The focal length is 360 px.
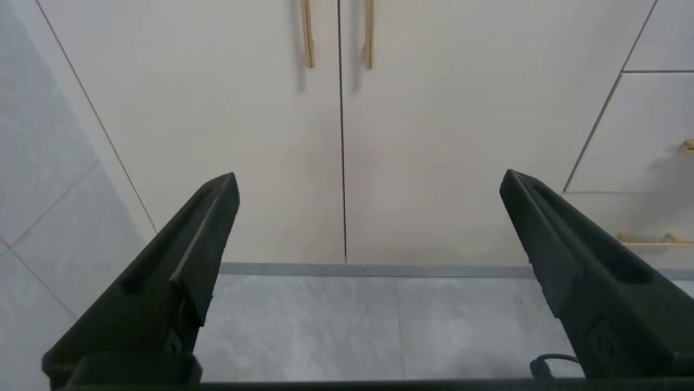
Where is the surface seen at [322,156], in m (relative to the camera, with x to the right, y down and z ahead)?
(-0.035, -0.072, 0.594)

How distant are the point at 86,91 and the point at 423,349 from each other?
29.99 inches

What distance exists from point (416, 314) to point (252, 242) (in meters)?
0.400

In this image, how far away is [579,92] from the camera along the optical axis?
0.505m

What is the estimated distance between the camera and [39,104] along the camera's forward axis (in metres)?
0.498

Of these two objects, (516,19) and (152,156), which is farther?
(152,156)

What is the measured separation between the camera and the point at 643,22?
0.440m

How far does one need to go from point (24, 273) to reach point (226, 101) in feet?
1.221

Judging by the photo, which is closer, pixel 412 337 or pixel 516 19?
pixel 516 19

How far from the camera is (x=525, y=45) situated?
463 mm

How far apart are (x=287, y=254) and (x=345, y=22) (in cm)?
49.3

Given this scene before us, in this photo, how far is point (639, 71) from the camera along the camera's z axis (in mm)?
481

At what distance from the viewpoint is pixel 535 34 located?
1.488 feet

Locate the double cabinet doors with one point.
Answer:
(345, 130)

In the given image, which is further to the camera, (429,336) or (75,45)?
(429,336)

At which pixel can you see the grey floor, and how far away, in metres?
(358, 326), 0.783 metres

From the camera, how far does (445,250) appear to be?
2.469 feet

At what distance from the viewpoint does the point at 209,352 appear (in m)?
0.744

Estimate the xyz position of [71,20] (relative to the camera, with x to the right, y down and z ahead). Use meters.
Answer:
(-0.355, -0.234, 0.459)
